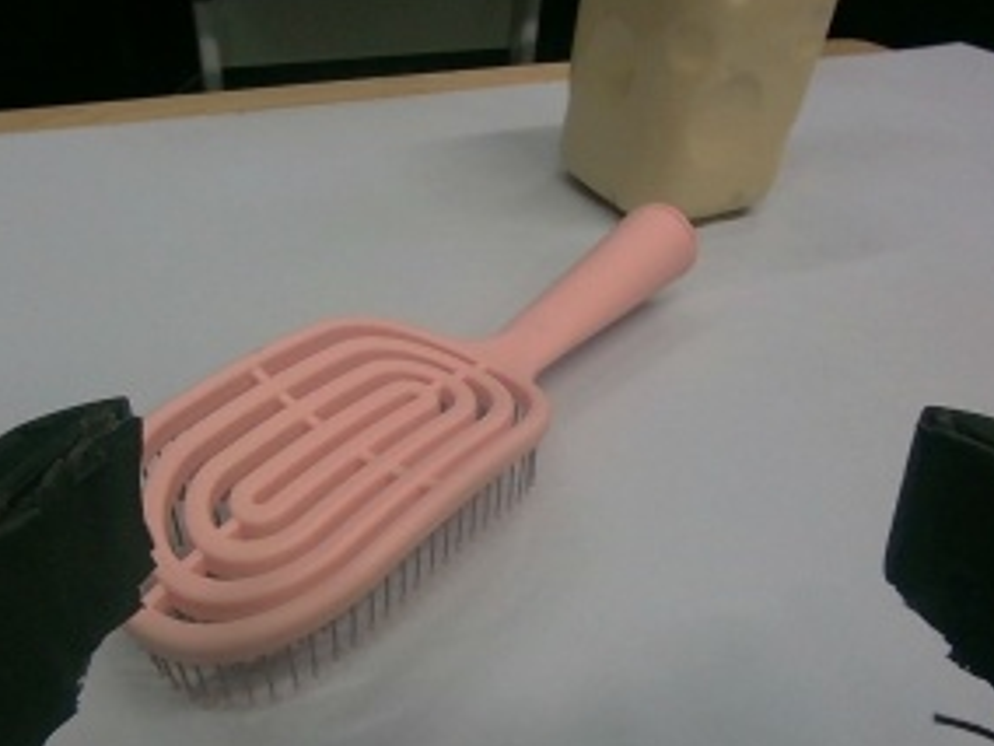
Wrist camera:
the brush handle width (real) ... 0.022 m
